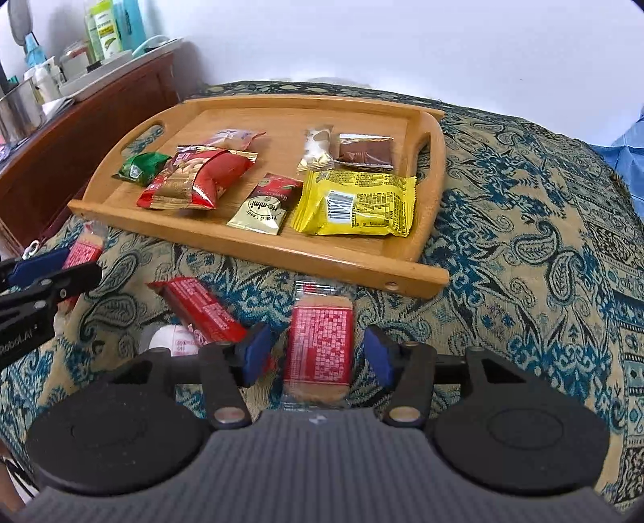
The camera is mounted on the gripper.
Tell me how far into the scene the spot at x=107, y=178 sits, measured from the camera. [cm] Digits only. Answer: 28
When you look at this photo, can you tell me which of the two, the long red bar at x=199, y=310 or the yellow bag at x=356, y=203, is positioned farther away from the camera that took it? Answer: yellow bag
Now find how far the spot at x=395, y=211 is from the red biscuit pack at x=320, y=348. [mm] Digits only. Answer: 104
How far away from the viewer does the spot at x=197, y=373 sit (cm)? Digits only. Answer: 8
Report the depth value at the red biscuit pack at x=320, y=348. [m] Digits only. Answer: 0.14
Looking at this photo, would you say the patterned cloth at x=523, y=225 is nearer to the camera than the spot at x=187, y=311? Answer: No
